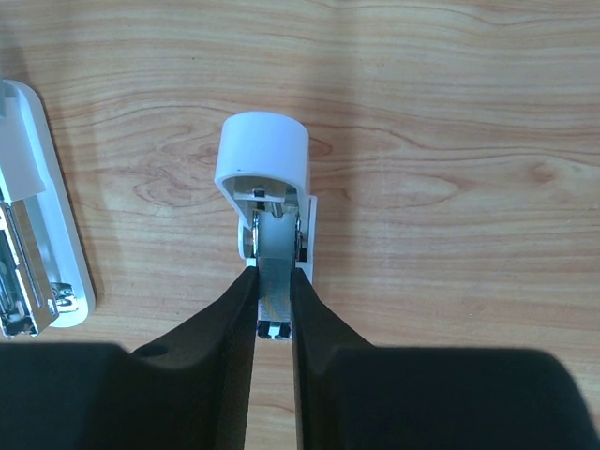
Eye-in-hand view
Which is farther out, point x=395, y=308 or point x=221, y=409?
Point x=395, y=308.

Which is farther out, point x=313, y=19 or point x=223, y=403?
Point x=313, y=19.

What's the z-distance of point x=377, y=162 from the camera?
0.157 m.

How far from the camera would you say point x=196, y=226 is?
0.170 m.

